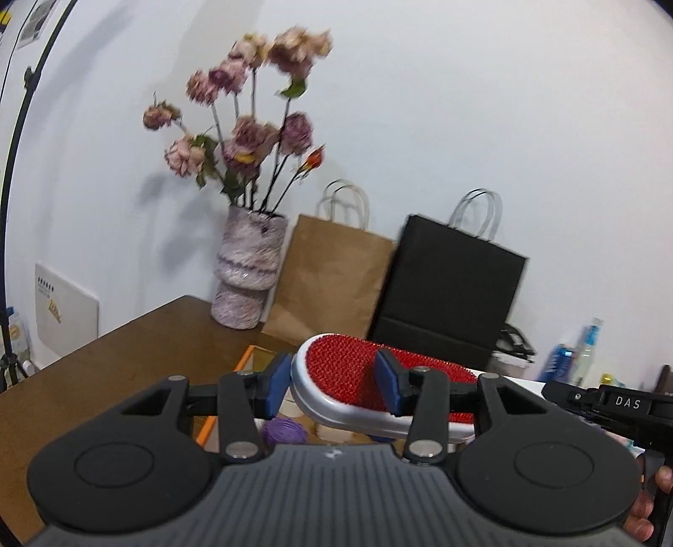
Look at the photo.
In this picture, how far from the camera is the orange-rimmed tray at pixel (248, 358)?
Answer: roughly 15.8 inches
Taking 26 inches as the threshold, is the brown table at pixel (126, 358) beyond it from the camera? Yes or no?
Answer: no
Tell me the distance from the camera to pixel (383, 111).
Answer: roughly 24.2 inches
how far away is pixel (467, 405) from the camera in this shot
Answer: roughly 3.8 inches
What's the distance from my viewpoint to pixel (429, 354)?
Answer: roughly 23.2 inches
what's the real distance the orange-rimmed tray at pixel (248, 358) to pixel (383, 111)
Answer: roughly 22.3 inches
What's the camera's distance to pixel (326, 431)?
Answer: roughly 14.8 inches
